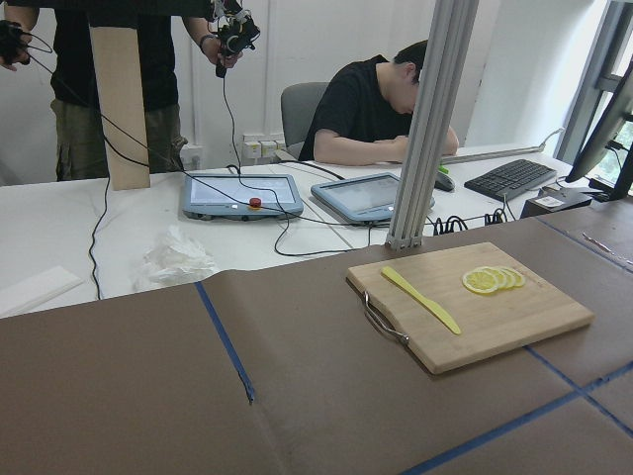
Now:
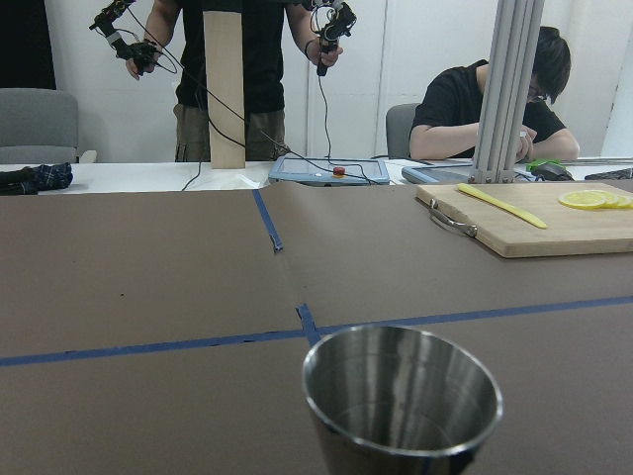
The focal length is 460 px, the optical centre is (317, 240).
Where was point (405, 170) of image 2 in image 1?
[314, 190]
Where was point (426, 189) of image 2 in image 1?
[356, 274]
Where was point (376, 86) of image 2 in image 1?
[264, 49]
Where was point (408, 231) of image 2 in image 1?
[352, 340]
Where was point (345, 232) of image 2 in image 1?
[300, 352]
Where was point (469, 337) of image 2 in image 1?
out of view
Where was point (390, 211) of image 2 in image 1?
[330, 307]
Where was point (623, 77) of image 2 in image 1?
[491, 56]
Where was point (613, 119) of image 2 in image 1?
[481, 94]
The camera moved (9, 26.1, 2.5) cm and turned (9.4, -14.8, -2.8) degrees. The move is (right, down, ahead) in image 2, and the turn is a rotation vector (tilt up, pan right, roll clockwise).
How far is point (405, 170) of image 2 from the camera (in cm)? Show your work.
In image 1: (314, 190)
Lens distortion: small
With the camera's turn undone = (314, 190) rotated by (-9.4, 14.8, 2.8) degrees = (436, 269)
Shift in y = 269 − 170 = 99 px
Pixels from centre = 269 − 240 = 29 px
Depth = (focal length × move down − pixels from centre × move ahead) / shift = (460 × 26.1 − 29 × 2.5) / 99 = (12006 − 72.5) / 99 = 11933.5 / 99 = 120.5 cm
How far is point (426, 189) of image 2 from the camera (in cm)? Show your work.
In image 1: (356, 274)
Lens distortion: small
With the camera's turn undone = (356, 274) rotated by (-9.4, 14.8, 2.8) degrees = (480, 361)
Shift in y = 361 − 189 = 172 px
Pixels from centre = 361 − 240 = 121 px
Depth = (focal length × move down − pixels from centre × move ahead) / shift = (460 × 26.1 − 121 × 2.5) / 172 = (12006 − 302.5) / 172 = 11703.5 / 172 = 68.0 cm
